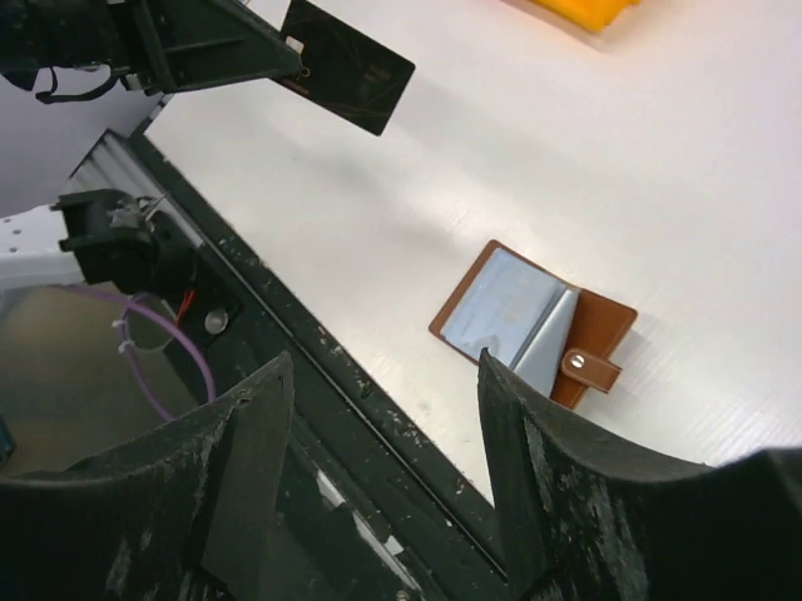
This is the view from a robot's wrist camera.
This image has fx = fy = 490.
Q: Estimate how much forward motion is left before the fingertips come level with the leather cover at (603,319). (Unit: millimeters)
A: About 144 millimeters along the axis.
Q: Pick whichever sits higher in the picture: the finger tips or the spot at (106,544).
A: The finger tips are higher in the picture.
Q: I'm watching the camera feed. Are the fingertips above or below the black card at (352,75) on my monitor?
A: In the photo, the fingertips are below the black card at (352,75).
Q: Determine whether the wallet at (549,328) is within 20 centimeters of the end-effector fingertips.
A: No.
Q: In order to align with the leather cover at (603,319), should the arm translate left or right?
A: I'd say right.
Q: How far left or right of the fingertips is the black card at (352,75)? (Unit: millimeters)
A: Around 25 millimeters to the left.
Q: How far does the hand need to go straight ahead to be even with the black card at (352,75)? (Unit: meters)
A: Close to 0.231 meters.
